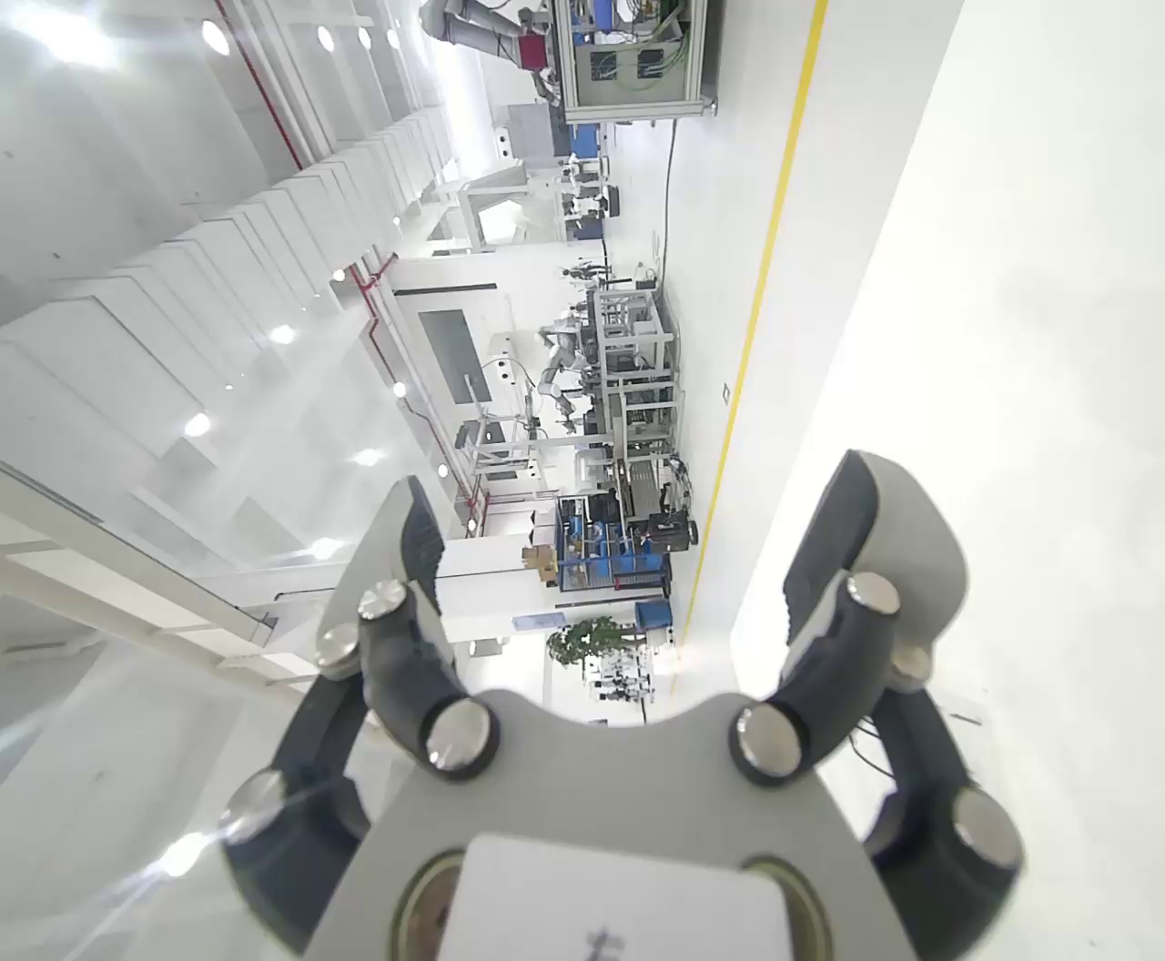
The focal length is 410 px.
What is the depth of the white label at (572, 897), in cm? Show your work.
Physical size ≈ 3.5 cm
Endpoints: (454, 897), (783, 897)
Size in the image = 783 - 454 = 329 px
Depth = focal length * physical size / size in the image = 410 * 3.5 / 329 = 4.4 cm
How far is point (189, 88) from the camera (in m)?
3.030
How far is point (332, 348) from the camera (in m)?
4.327
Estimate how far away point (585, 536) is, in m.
5.738
